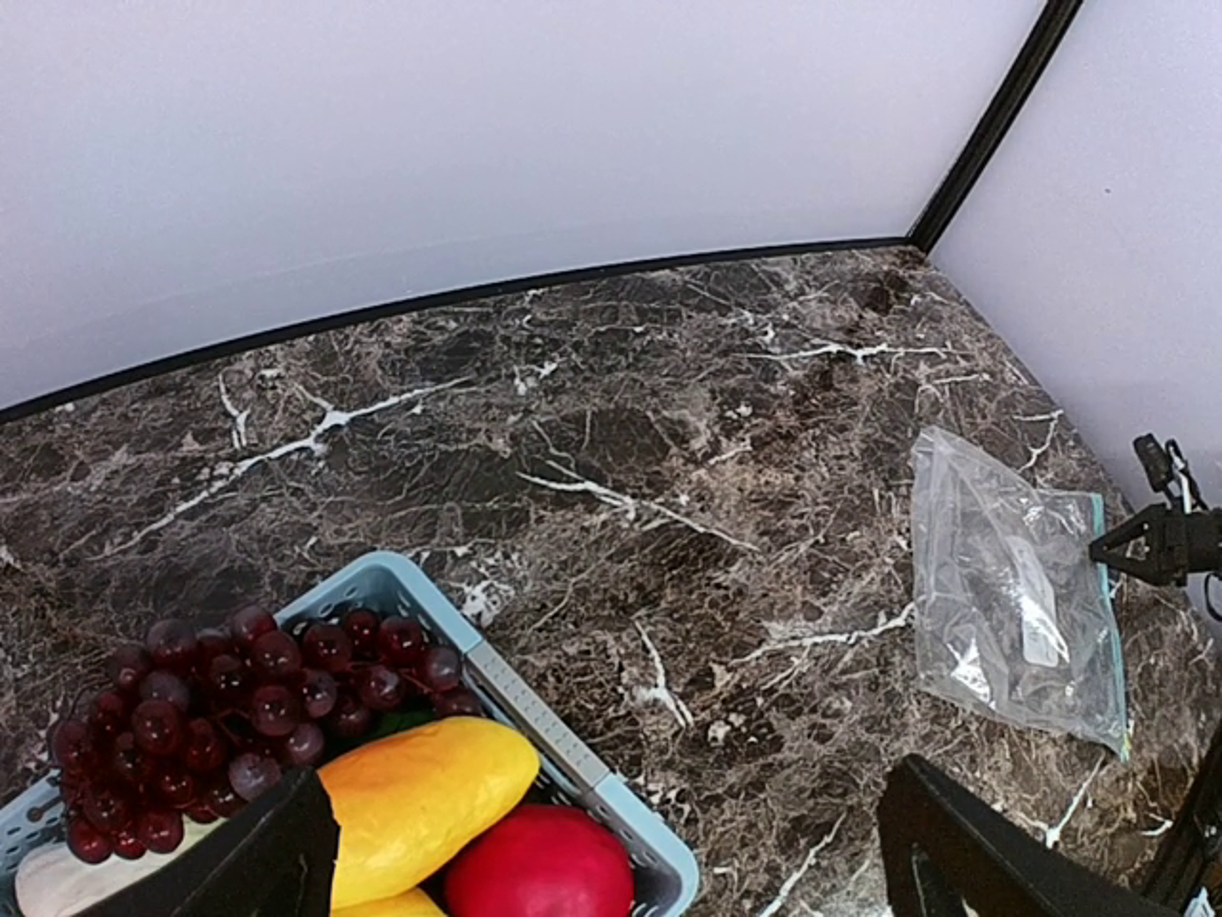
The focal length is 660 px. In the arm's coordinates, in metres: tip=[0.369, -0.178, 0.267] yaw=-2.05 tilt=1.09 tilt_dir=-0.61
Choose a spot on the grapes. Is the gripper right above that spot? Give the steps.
Grapes: pixel (212, 709)
Where the gripper would land: (506, 855)
Gap right in the image ≈ -0.116 m
Gap up in the image ≈ 0.037 m
Image right, in the arm's axes = (cos(yaw), sin(yaw)) = (cos(-2.05), sin(-2.05)) = (-0.461, -0.887)
Image up, in the arm's axes = (-sin(yaw), cos(yaw)) = (0.887, -0.461)
Move = gap right · image right + gap up · image up = -0.116 · (-0.461, -0.887) + 0.037 · (0.887, -0.461) = (0.086, 0.086) m
Goal = tip + move = (0.369, -0.178) + (0.086, 0.086) = (0.455, -0.092) m
Length of the move = √(0.086² + 0.086²) = 0.122 m
Lined up (within 0.02 m)? 0.122 ≥ 0.02, so no
